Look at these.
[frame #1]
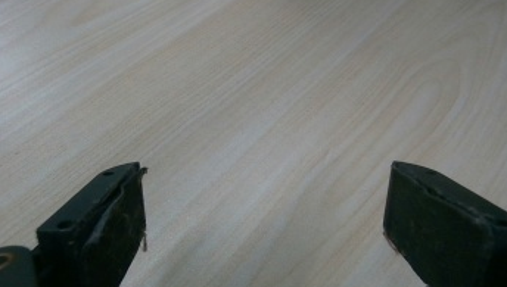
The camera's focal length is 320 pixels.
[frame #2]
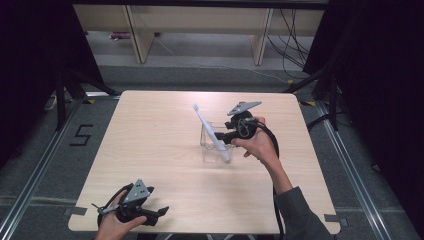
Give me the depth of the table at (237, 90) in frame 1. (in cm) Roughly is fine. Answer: about 17 cm
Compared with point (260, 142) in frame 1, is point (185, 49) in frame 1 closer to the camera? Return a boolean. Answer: false
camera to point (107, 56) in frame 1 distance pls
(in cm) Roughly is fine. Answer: about 18 cm
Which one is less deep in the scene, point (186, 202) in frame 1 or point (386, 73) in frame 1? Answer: point (186, 202) in frame 1
